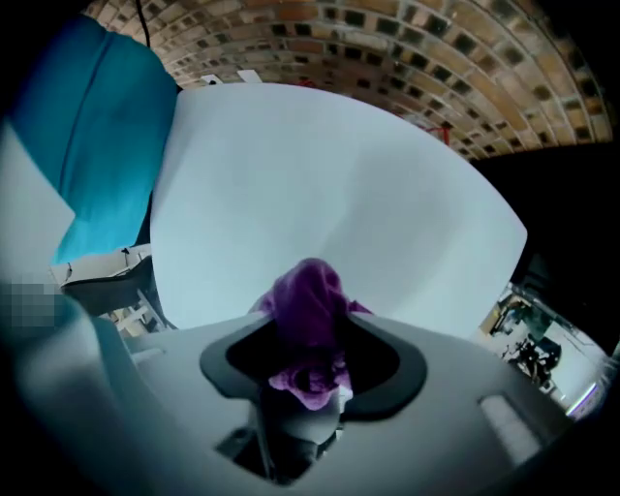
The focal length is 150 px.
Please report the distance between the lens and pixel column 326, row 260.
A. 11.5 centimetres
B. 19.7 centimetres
B.
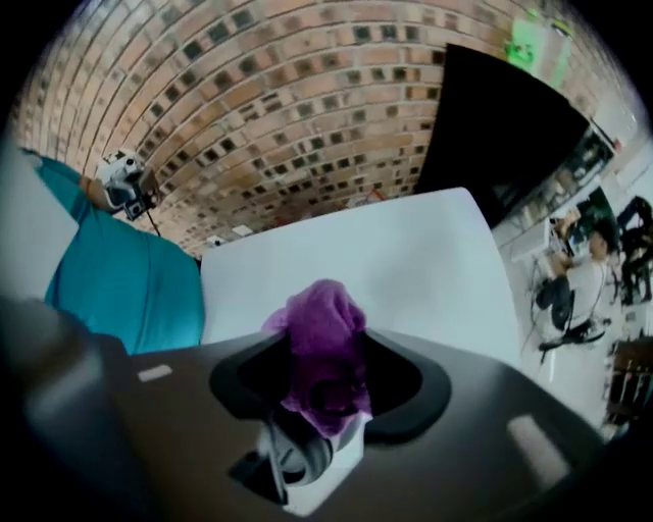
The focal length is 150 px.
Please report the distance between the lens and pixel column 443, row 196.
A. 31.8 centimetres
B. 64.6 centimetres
A.
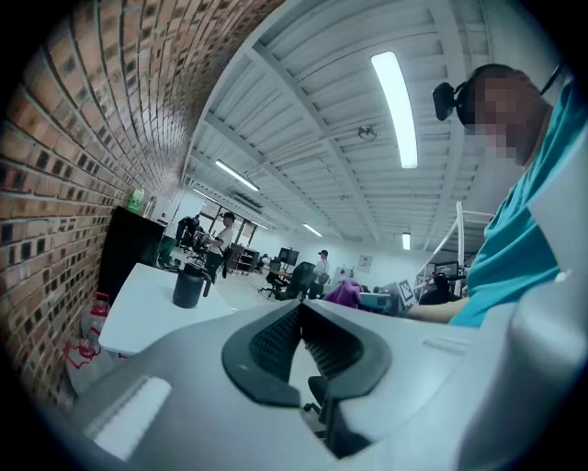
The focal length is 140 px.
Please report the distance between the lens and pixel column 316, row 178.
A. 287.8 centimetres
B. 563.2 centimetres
A.
